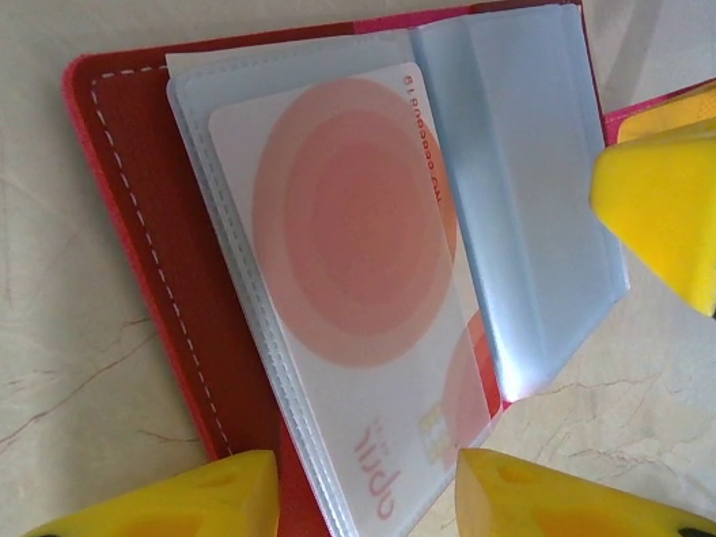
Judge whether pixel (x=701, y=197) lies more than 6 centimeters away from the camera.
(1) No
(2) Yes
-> (2)
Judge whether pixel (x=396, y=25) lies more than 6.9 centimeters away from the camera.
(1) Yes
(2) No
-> (1)
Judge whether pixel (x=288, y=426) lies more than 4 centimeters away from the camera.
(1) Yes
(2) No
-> (1)
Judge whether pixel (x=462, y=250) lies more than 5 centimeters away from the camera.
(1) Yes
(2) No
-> (1)
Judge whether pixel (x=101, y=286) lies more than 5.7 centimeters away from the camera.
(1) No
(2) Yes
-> (2)
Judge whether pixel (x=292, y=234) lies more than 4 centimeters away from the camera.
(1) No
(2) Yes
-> (2)
